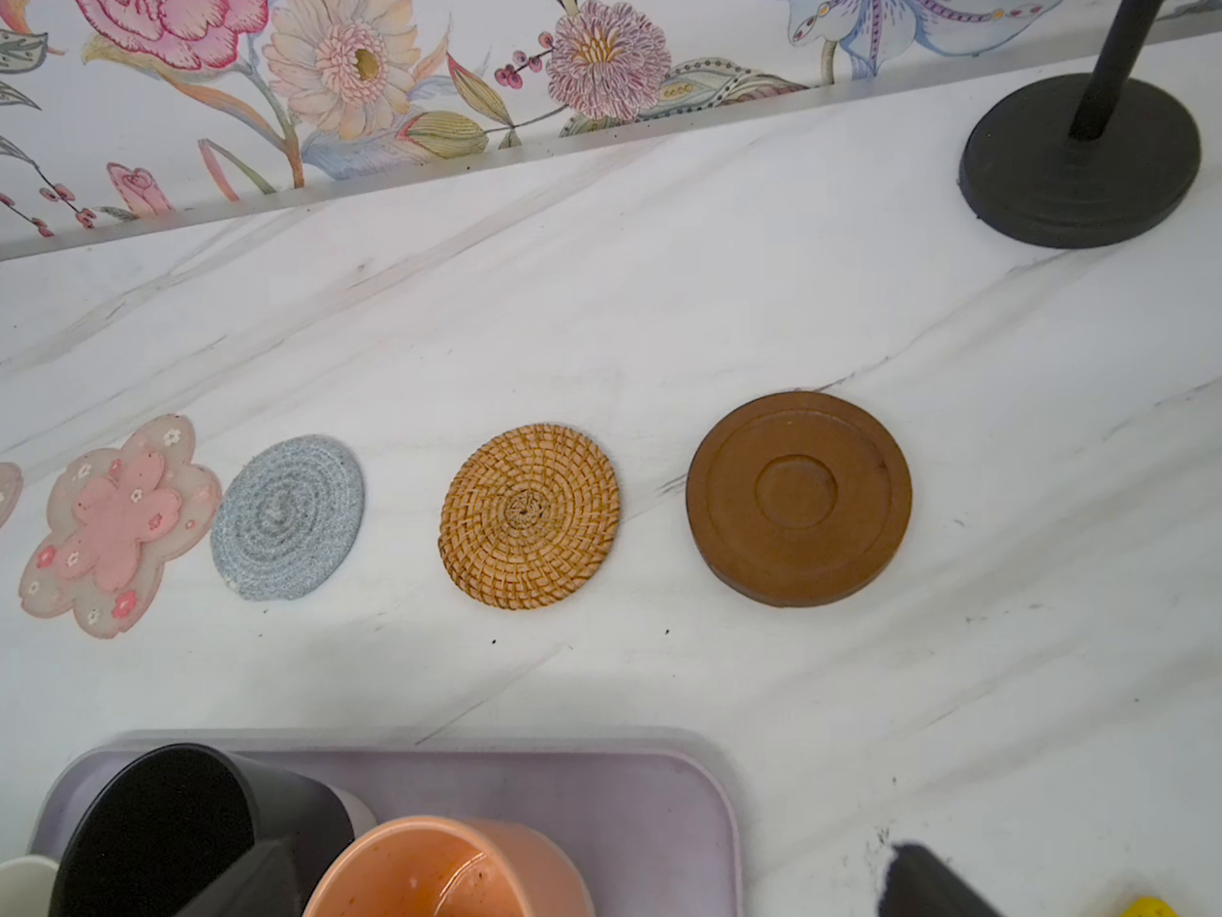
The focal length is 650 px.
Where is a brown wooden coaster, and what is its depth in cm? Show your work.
Location: (799, 484)
Edges: (692, 460), (901, 538)
Apparent size = sqrt((901 - 692)^2 + (538 - 460)^2) = 223 px
Actual size ≈ 10.8 cm
Depth = focal length * actual size / apparent size = 650 * 10.8 / 223 = 31.5 cm
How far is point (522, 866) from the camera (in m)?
0.216
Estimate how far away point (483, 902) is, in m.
0.289
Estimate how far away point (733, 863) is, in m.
0.275
